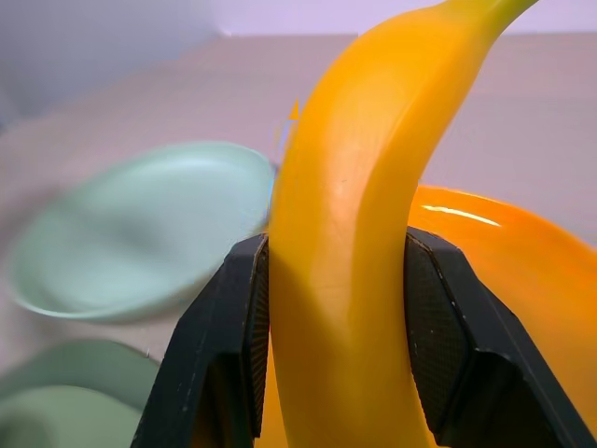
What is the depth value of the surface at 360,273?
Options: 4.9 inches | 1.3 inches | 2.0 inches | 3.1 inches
3.1 inches
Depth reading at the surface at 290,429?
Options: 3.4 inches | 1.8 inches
3.4 inches
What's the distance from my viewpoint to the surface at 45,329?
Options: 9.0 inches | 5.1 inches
9.0 inches
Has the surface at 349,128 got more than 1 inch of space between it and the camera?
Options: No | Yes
Yes
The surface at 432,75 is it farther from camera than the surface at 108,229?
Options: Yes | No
No
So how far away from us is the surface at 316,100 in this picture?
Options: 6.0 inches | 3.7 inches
3.7 inches
